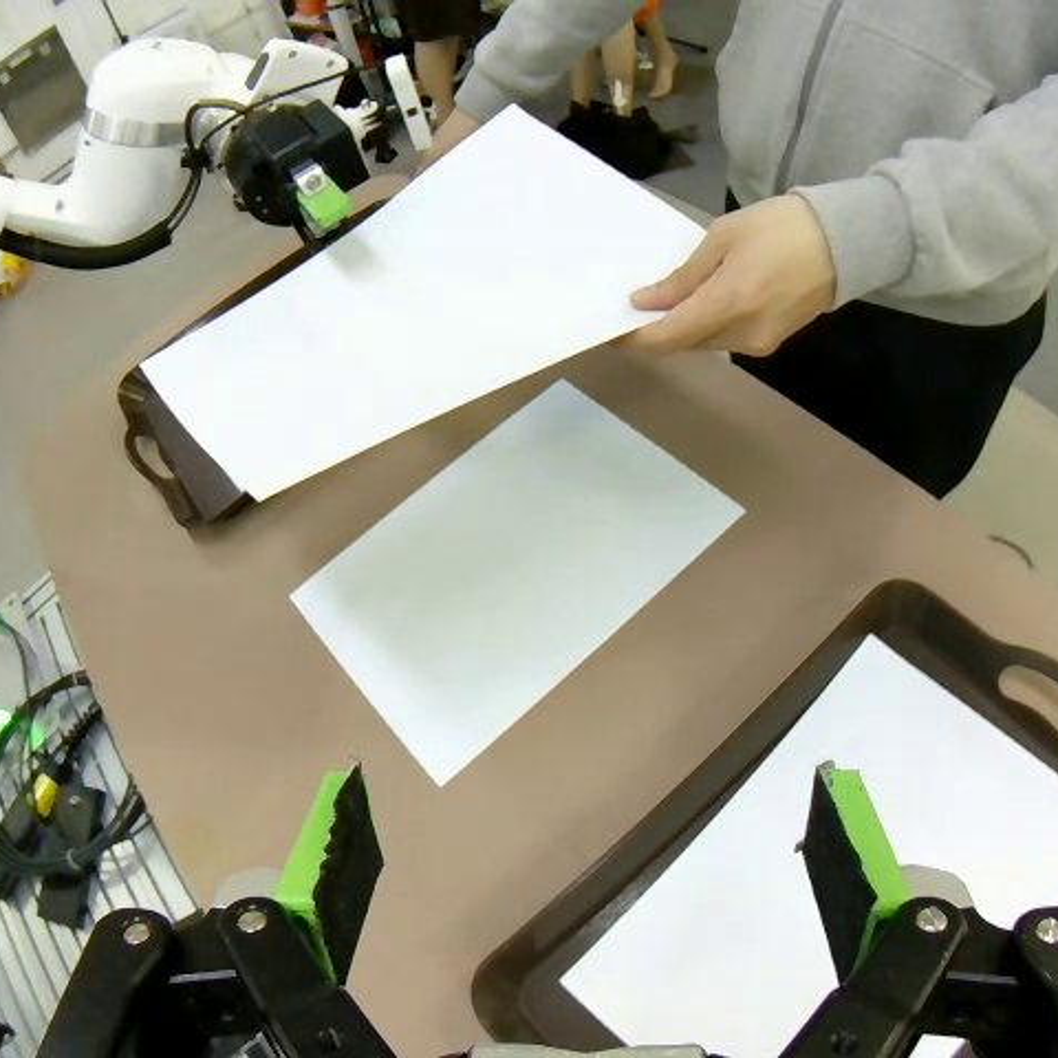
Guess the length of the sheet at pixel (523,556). I'd guess 293 mm.
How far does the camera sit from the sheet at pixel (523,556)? Depth: 590 mm.
